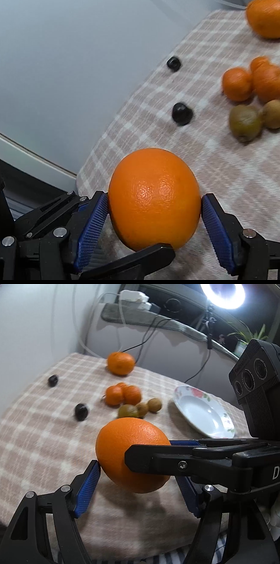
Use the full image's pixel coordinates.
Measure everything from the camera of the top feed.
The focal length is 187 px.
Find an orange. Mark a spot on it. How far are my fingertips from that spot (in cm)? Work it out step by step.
Where the fingertips would meet: pixel (154, 199), depth ≈ 12.9 cm
Orange: pixel (154, 190), depth ≈ 10.2 cm
Forward = object depth - fingertip depth = 10.2 - 12.9 = -2.7 cm
Right of the fingertips ≈ 0.0 cm
Down from the fingertips ≈ -1.3 cm
Total distance = √(forward² + right² + down²) = √((-2.7)² + 0.0² + (-1.3)²) = 3.0 cm
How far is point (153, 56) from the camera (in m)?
0.326
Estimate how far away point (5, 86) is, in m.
0.224
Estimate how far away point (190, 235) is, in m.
0.109
